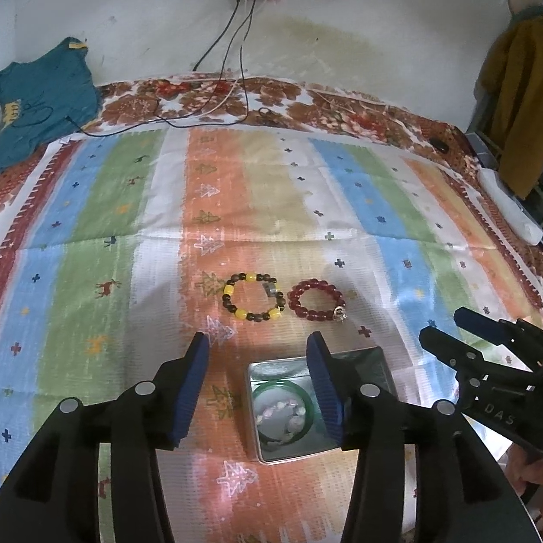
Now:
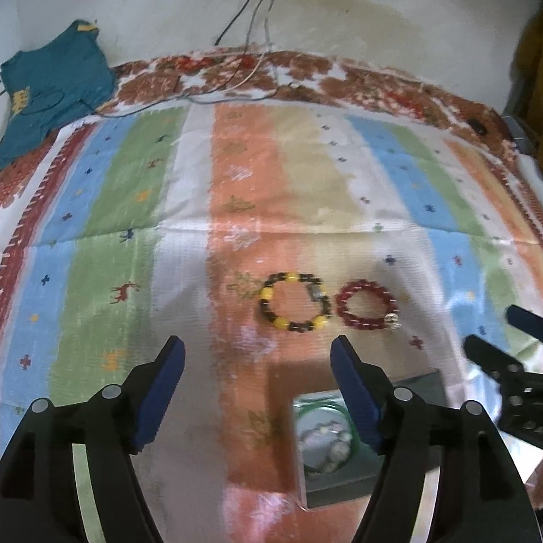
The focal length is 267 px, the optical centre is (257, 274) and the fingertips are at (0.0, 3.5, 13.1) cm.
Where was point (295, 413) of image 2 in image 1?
[253, 389]
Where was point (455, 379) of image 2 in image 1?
[404, 364]
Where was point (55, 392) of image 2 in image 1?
[44, 374]
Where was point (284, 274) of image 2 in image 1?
[243, 274]
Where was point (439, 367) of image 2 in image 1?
[386, 352]
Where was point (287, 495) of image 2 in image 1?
[250, 464]
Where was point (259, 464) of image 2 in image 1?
[223, 432]
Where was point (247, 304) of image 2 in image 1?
[212, 298]
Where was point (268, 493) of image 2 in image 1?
[233, 461]
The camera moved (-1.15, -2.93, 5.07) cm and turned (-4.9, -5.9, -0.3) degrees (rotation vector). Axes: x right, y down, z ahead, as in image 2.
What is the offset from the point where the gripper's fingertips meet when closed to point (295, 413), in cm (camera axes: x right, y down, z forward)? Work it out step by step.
Same point in image 1: (253, 389)
Lens distortion: too large to triangulate
Depth ~ 16.7 cm
Right of the camera ~ 2.7 cm
Down from the camera ~ 9.7 cm
From the fingertips = (right, down, depth) - fingertips = (2.7, 9.7, 16.7) - (0.0, 3.5, 13.1) = (2.7, 6.2, 3.6) cm
Between the fingers? no
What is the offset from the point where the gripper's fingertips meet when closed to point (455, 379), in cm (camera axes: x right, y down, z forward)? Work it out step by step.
Same point in image 1: (404, 364)
Lens distortion: too large to triangulate
Depth ~ 22.6 cm
Right of the camera ~ 23.0 cm
Down from the camera ~ 12.1 cm
From the fingertips = (right, down, depth) - fingertips = (23.0, 12.1, 22.6) - (0.0, 3.5, 13.1) = (23.0, 8.6, 9.5) cm
Between the fingers? no
